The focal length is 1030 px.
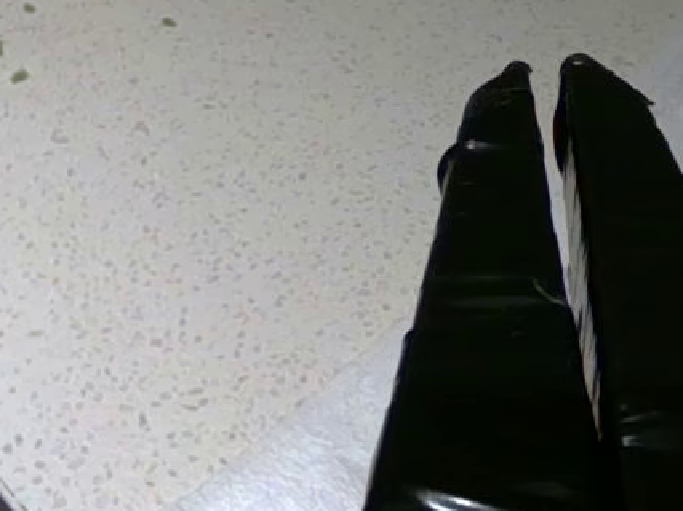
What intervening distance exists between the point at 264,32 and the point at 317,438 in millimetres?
237

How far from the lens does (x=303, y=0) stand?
0.537m

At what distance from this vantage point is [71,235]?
446mm

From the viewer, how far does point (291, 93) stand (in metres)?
0.490

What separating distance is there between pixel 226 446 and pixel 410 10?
0.256 meters

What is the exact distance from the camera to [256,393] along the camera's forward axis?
1.266ft

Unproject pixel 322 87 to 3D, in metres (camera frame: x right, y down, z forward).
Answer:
(-0.010, -0.080, 0.491)

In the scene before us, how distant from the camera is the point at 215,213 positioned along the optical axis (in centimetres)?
44.5

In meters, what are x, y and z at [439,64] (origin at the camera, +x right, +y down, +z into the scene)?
(0.046, -0.093, 0.493)

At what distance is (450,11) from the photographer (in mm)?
519

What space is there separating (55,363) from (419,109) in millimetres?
189

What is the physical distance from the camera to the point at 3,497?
1.226 ft

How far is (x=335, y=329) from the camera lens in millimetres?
399

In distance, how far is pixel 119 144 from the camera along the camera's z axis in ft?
1.574

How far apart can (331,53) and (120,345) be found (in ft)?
0.599

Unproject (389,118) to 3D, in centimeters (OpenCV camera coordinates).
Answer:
(2.1, -6.3, 47.2)
